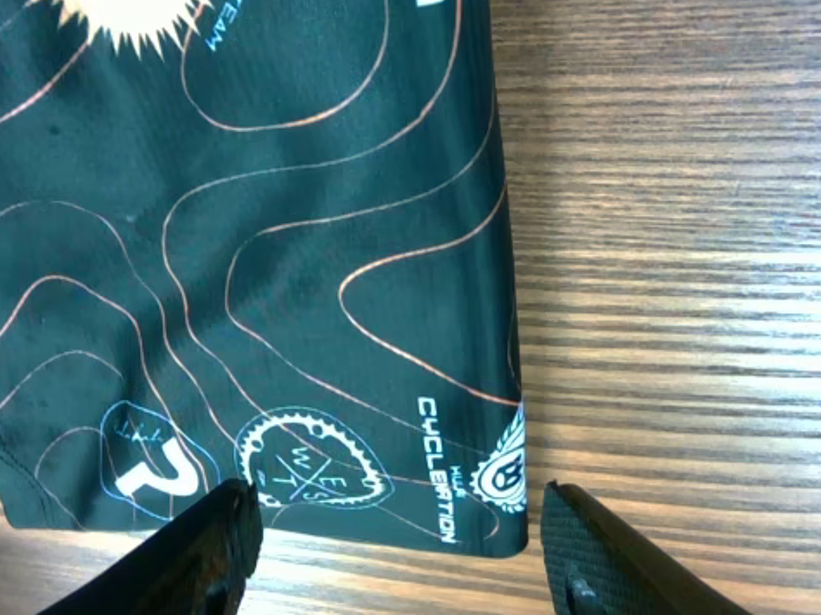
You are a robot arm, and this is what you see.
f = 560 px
<question>Move the end effector until it points at the dark garment at x=181, y=224 — how far in each direction, sideways and vertical?</question>
<answer>left by 5.4 centimeters; up by 3.1 centimeters</answer>
<question>Along the approach direction, how far must the gripper still advance to reach the dark garment at x=181, y=224?</question>
<answer>about 6.1 centimeters</answer>
